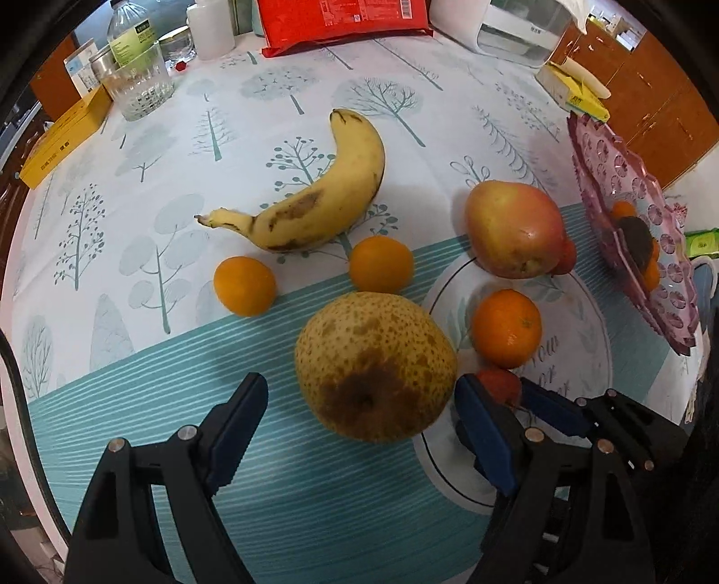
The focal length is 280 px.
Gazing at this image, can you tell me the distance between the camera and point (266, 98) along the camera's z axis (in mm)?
209

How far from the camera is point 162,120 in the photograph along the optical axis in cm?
19.7

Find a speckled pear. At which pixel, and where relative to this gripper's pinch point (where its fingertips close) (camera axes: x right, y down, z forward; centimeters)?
[375,366], offset (0.6, -1.3, -3.7)

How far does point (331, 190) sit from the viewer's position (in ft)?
0.481

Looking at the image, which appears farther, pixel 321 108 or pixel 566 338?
pixel 321 108

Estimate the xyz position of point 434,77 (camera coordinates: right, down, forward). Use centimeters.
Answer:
(9.5, -28.1, 24.7)

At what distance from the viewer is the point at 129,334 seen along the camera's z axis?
141 mm

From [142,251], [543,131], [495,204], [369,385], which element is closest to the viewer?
[369,385]

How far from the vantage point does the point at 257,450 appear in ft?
0.438

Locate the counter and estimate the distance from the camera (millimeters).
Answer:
(135, 404), 129 millimeters

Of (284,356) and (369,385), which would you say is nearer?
(369,385)

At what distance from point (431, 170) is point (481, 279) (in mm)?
95

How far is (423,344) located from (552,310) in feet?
0.477

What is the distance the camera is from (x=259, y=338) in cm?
15.1

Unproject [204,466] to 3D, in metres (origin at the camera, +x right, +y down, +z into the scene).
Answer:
(-0.044, 0.047, 0.061)

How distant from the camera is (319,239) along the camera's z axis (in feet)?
0.500

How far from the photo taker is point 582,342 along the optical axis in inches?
6.70

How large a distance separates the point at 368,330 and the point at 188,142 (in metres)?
0.244

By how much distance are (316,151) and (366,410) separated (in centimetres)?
18.8
